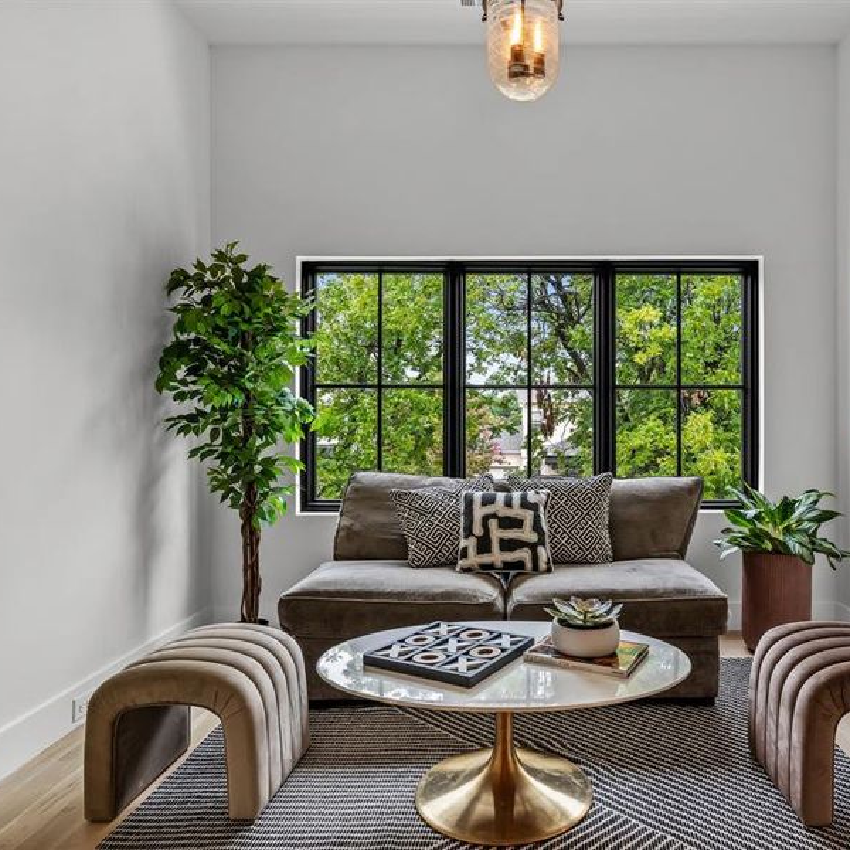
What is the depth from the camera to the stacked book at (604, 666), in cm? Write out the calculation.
Edges: (523, 655), (644, 659)
Physical span across the view ≈ 33.6 cm
Span in pixels = sqrt((644 - 523)^2 + (659 - 655)^2) = 121 px
Focal length ≈ 770 px
Depth = focal length * physical span / span in pixels = 770 * 33.6 / 121 = 213.8 cm
